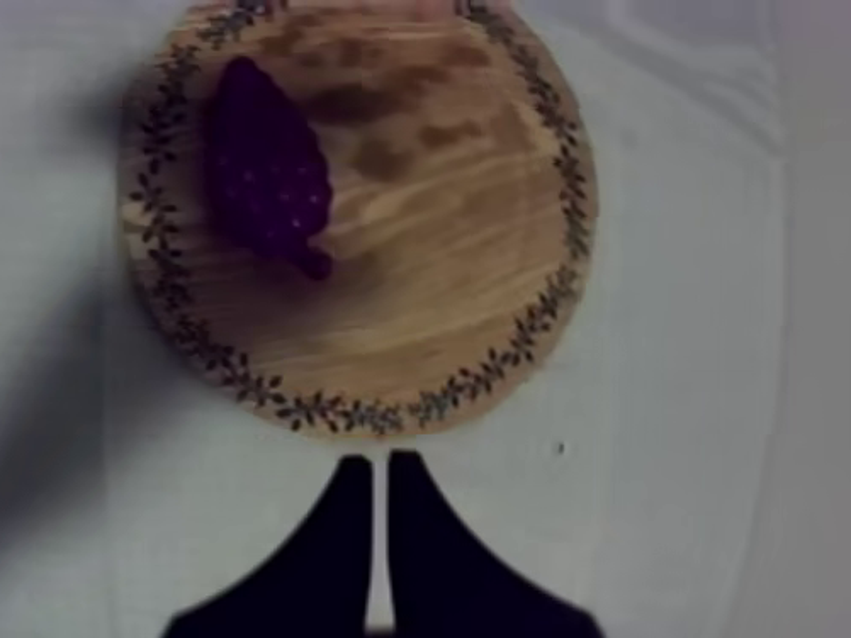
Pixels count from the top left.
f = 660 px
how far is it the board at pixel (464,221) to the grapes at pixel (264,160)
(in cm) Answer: 14.0 centimetres
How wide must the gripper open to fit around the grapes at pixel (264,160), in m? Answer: 0.065 metres
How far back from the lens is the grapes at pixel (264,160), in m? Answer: 0.317 metres
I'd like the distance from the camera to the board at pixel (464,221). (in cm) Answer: 40.5 centimetres
